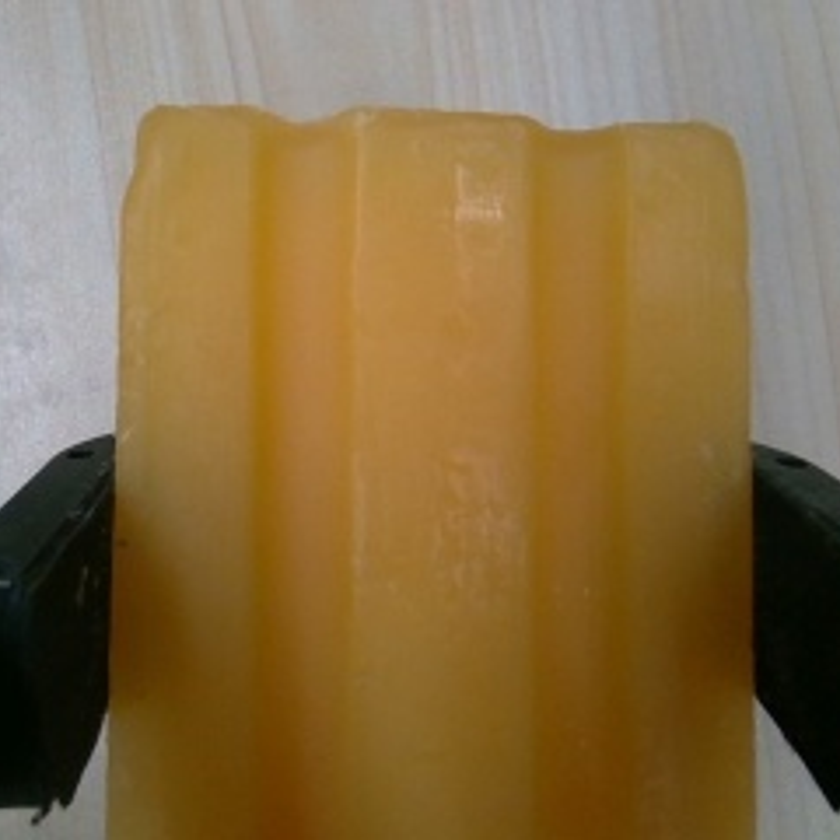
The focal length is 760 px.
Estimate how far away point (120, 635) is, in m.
0.080
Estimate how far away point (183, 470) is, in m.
0.079
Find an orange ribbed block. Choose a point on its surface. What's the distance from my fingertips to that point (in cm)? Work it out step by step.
Where the fingertips would meet: pixel (404, 478), depth ≈ 11.2 cm
Orange ribbed block: pixel (432, 502), depth ≈ 7.7 cm
Forward = object depth - fingertip depth = 7.7 - 11.2 = -3.5 cm
Right of the fingertips ≈ 0.0 cm
Down from the fingertips ≈ 0.0 cm
Distance = sqrt(forward^2 + right^2 + down^2) = sqrt((-3.5)^2 + 0.0^2 + 0.0^2) = 3.5 cm
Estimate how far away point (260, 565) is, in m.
0.079
